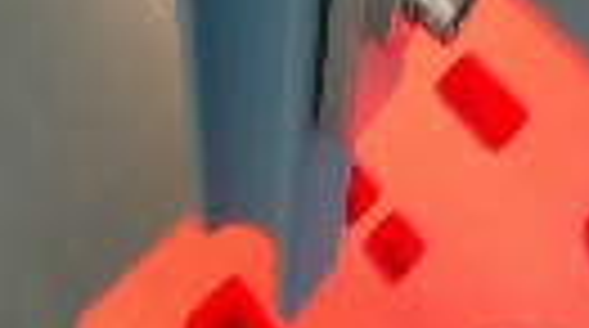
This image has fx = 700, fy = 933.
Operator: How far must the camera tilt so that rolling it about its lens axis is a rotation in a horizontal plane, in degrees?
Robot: About 33°.
